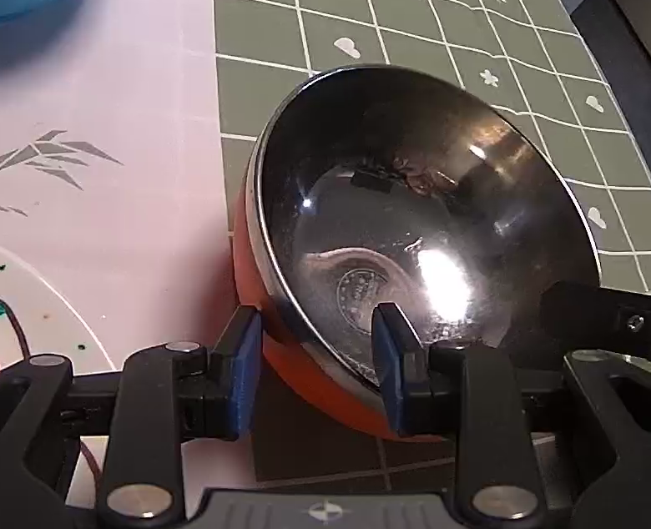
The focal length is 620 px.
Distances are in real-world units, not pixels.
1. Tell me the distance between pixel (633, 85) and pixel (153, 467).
Measured point to point, pixel (633, 85) and pixel (153, 467) are 243.1 cm apart.
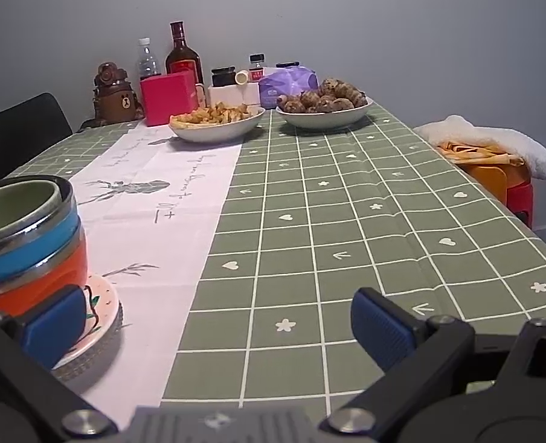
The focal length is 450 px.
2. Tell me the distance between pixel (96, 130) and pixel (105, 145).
Measured point to point, pixel (96, 130) and pixel (105, 145) are 23.4 cm apart.
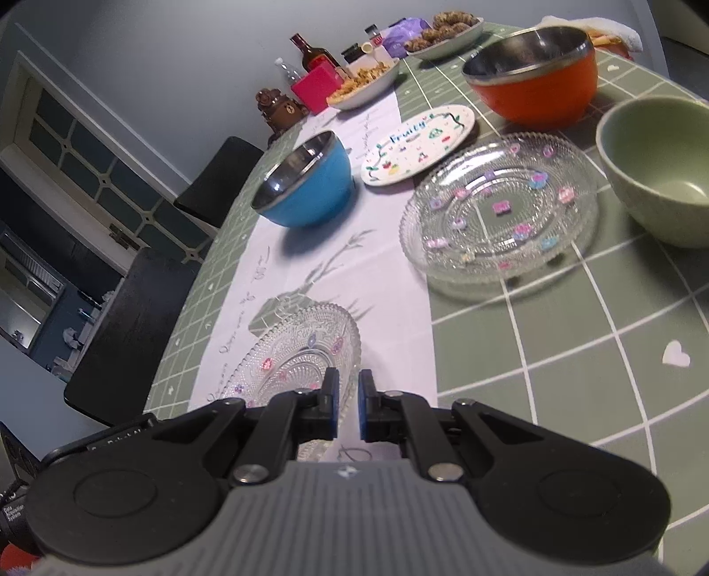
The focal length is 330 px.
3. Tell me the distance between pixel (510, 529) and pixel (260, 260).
Measured point to point, pixel (510, 529) and pixel (260, 260) are 43.2 cm apart.
